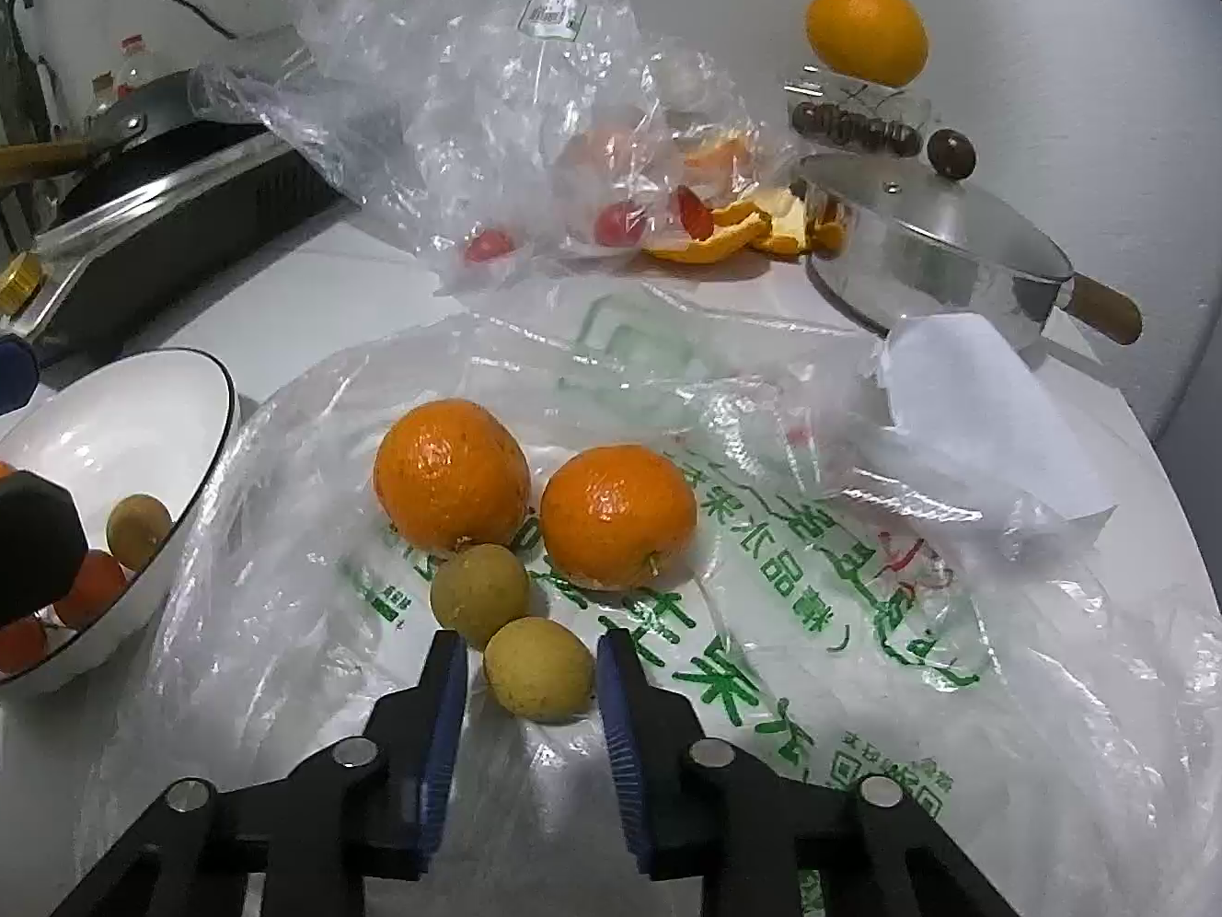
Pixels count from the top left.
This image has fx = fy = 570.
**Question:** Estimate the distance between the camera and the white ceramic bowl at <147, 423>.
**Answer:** 216 millimetres

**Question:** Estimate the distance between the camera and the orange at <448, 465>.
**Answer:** 139 millimetres

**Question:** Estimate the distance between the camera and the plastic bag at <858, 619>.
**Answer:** 134 millimetres

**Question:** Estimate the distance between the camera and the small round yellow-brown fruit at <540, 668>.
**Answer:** 121 millimetres

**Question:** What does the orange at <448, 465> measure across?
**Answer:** 41 millimetres

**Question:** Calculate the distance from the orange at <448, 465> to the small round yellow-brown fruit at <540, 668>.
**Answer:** 54 millimetres

